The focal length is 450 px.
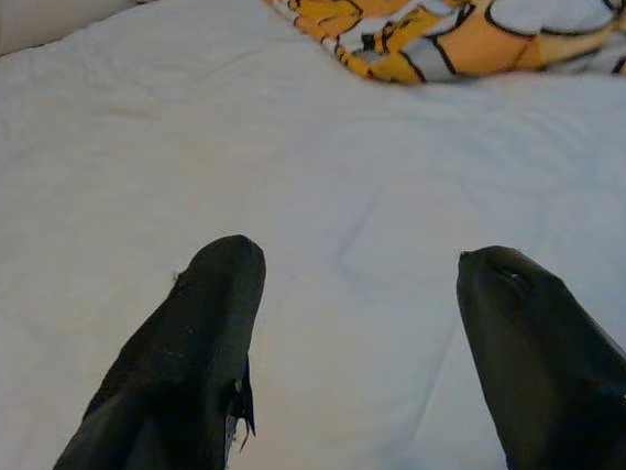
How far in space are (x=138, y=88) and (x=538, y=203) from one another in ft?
1.821

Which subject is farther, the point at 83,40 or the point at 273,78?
the point at 83,40

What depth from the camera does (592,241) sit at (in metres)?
0.277

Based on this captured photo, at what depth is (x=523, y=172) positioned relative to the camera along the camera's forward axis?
1.089 feet

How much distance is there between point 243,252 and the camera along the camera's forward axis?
0.298 ft

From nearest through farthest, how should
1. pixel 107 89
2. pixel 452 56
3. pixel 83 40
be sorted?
pixel 452 56, pixel 107 89, pixel 83 40

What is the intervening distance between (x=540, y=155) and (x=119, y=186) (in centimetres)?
39.0

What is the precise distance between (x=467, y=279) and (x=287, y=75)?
492 mm

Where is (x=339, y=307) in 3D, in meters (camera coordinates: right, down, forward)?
(0.017, 0.047, 0.290)

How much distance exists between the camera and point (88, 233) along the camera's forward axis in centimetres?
41.3

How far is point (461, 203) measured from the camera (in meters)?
0.326

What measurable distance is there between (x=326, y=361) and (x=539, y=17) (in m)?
0.364

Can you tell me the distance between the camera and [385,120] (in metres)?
0.422

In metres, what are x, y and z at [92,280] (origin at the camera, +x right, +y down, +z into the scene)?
(-0.176, 0.036, 0.365)

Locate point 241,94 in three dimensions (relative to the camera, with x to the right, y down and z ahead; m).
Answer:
(-0.086, -0.170, 0.542)

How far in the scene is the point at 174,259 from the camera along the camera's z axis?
0.360m

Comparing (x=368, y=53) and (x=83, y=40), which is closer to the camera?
(x=368, y=53)

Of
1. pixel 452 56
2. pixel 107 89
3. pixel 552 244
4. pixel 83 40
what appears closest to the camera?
pixel 552 244

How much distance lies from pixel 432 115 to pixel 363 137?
0.066 meters

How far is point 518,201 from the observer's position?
313 mm

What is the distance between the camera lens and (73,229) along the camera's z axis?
42.5 cm

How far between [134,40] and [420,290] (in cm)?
75.7

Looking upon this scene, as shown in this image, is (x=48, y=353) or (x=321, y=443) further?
(x=48, y=353)
